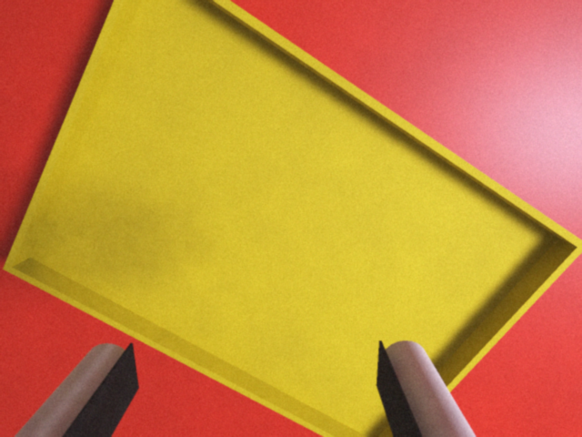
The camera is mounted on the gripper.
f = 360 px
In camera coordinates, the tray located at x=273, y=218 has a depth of 20.5cm.
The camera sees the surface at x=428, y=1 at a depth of 17.4cm.
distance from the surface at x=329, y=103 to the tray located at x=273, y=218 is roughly 7.0cm
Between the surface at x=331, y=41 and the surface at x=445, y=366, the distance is 20.6cm.
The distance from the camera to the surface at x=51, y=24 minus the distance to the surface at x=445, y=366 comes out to -4.6cm.
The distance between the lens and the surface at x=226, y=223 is 20.7cm.
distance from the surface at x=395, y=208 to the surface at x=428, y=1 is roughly 10.4cm
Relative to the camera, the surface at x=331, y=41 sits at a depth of 18.0cm.
